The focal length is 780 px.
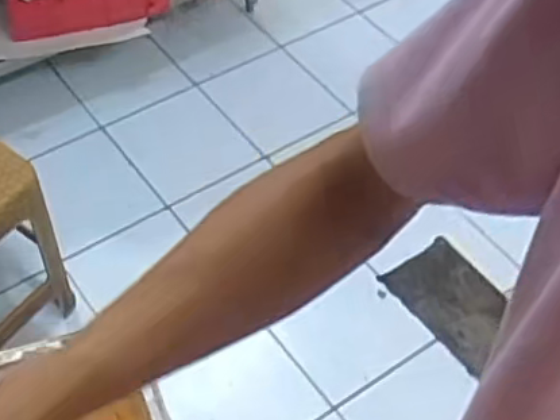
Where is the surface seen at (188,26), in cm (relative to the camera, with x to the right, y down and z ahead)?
(-27.4, -53.9, 229.1)

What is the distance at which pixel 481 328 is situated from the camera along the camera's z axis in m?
1.930

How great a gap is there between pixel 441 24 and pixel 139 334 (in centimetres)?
21.9

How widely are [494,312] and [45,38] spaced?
1.328m

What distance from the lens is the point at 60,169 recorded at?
198.8cm

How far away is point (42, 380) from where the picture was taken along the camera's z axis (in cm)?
41.8

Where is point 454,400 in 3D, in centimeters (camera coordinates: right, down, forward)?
(37.0, 42.0, 182.9)

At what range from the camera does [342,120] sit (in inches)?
89.21

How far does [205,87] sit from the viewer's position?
2274mm

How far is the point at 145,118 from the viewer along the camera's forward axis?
2144mm

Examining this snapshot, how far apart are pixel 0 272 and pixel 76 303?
19.3 centimetres

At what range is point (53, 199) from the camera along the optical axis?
191.3 centimetres

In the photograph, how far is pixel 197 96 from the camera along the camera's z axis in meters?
2.244

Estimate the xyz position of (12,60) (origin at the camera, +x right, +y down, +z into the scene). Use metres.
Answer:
(-0.715, -0.405, 2.011)

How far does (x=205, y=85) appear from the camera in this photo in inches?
89.58

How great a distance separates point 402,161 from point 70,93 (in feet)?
6.039
